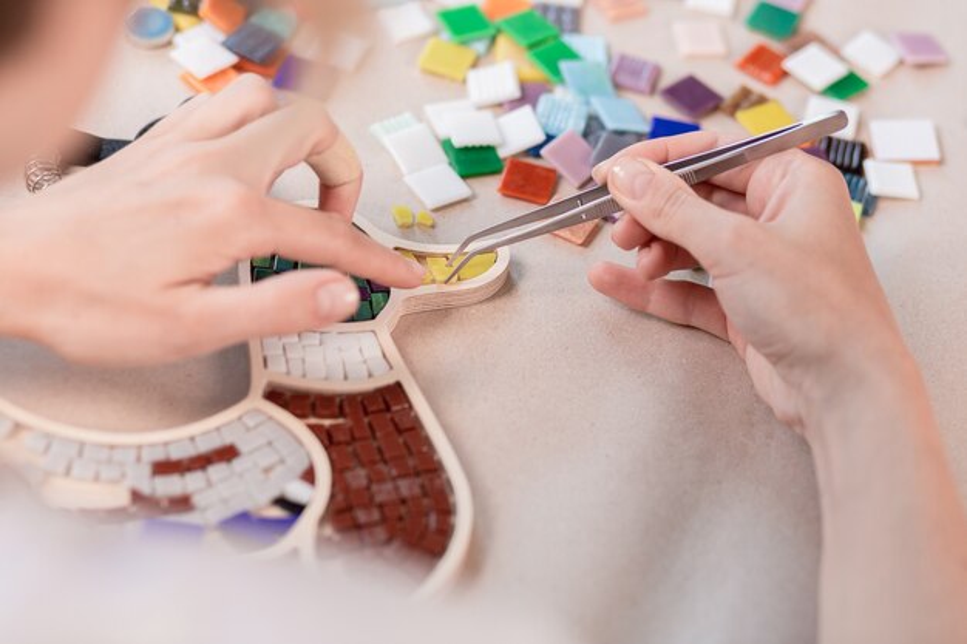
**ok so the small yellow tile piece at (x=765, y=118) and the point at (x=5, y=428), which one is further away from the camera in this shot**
the small yellow tile piece at (x=765, y=118)

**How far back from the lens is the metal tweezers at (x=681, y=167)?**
49.3cm

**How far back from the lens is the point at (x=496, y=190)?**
56.4cm

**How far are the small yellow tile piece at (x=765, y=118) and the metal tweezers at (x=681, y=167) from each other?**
12.2cm

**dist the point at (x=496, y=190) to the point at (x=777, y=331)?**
14.9cm

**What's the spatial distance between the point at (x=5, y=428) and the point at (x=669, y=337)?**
22.5cm

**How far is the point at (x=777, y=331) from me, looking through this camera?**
45.3cm

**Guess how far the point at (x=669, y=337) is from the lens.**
52.0cm

